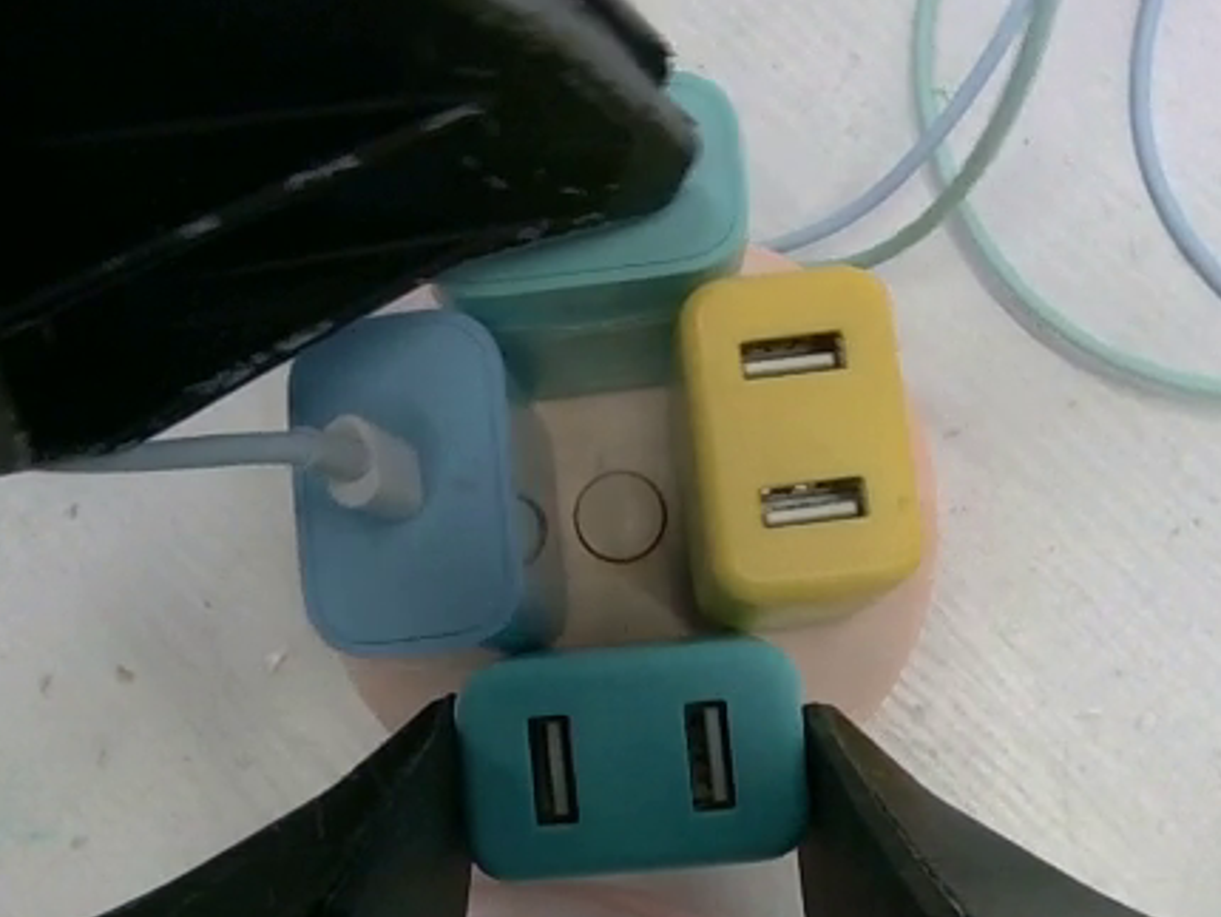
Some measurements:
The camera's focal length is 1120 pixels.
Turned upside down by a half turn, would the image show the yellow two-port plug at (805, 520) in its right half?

No.

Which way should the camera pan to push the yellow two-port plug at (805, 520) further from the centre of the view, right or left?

Left.

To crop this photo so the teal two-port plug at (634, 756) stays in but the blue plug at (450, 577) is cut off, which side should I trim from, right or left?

Left.

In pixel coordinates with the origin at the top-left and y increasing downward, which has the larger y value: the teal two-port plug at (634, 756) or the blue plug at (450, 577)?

The teal two-port plug.

